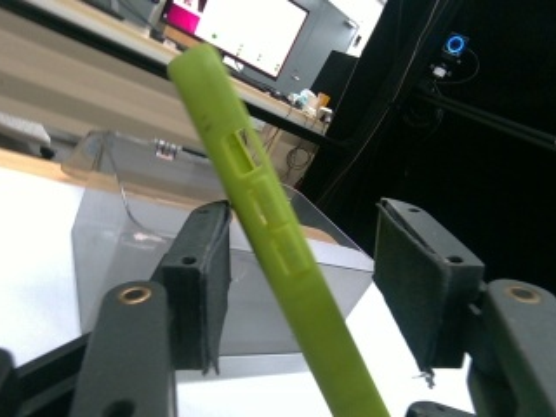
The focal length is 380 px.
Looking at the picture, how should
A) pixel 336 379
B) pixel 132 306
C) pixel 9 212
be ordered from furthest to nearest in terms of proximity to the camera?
pixel 9 212 → pixel 336 379 → pixel 132 306

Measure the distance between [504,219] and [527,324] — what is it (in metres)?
1.355

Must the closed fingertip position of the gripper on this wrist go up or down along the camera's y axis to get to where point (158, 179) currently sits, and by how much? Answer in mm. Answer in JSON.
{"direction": "up", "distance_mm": 35}

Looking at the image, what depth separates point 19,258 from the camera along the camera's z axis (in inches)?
10.77

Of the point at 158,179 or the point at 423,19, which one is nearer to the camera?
the point at 158,179

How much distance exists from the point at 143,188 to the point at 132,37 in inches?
42.92

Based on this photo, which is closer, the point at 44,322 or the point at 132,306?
the point at 132,306

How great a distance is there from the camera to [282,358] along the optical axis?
32.1cm

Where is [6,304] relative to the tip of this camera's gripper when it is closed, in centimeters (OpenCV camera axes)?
(-18.0, 5.5, 11.9)

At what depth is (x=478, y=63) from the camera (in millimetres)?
1404

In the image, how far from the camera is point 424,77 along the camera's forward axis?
4.837 ft

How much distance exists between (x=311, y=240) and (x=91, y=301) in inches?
9.42

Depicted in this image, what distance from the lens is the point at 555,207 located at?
3.664ft

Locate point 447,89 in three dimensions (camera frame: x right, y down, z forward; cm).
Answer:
(65.9, -46.5, 148.2)

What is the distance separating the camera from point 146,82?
1.365 metres

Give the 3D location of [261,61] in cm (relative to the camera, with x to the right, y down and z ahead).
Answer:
(-8.3, -72.0, 183.7)

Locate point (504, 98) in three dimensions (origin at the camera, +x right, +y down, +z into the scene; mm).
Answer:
(769, -375, 1295)

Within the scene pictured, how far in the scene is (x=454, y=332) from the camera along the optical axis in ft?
0.254

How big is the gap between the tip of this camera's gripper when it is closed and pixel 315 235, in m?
0.298

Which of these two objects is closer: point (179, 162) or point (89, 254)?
point (89, 254)

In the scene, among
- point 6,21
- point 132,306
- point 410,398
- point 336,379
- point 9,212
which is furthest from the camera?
point 6,21

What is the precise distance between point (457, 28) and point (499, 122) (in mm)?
484

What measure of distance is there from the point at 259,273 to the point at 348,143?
1354 millimetres

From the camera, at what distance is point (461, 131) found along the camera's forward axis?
55.64 inches

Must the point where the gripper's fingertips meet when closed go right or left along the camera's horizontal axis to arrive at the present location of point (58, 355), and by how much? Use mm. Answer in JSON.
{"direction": "left", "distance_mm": 43}

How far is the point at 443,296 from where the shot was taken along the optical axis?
75mm

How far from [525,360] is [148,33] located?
1639mm
